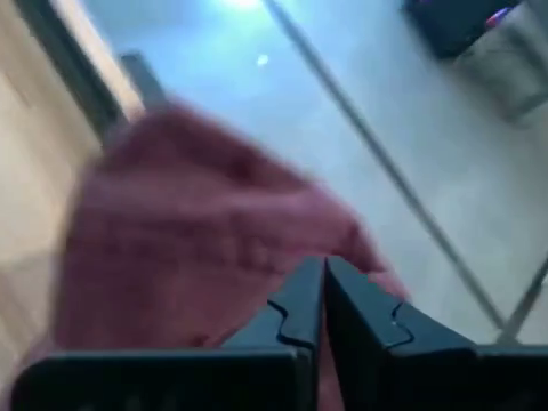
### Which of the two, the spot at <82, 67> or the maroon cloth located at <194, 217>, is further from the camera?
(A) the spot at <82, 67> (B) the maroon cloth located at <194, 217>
(A)

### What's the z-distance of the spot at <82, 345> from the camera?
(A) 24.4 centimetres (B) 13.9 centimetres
(B)

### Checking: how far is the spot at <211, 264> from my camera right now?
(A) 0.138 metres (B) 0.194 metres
(A)

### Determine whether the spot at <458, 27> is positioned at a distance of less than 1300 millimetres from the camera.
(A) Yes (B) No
(B)

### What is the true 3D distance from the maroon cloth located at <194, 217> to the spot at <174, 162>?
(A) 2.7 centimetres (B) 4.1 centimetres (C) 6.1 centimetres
(A)

